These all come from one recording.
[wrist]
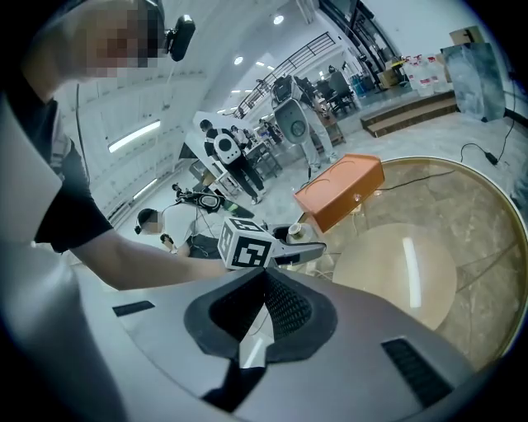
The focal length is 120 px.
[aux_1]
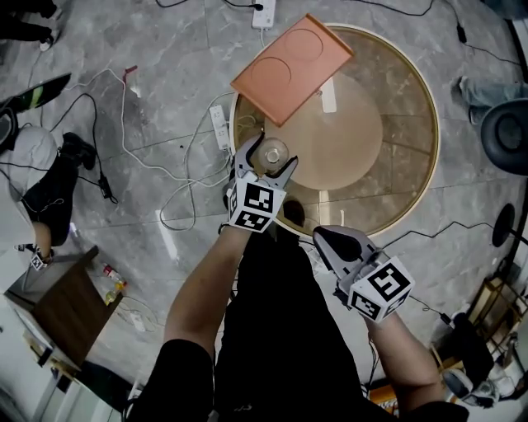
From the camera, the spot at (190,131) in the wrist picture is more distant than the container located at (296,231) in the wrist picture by 2.86 metres.
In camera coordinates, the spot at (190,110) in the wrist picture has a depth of 2.69 metres.
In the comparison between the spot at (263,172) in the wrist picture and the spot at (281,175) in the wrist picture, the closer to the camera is the spot at (281,175) in the wrist picture.
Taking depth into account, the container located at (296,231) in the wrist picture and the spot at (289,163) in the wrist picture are 2.80 metres apart.
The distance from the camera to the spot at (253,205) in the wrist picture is 2.26 metres.
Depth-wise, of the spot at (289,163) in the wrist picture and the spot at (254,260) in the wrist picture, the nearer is the spot at (254,260) in the wrist picture.
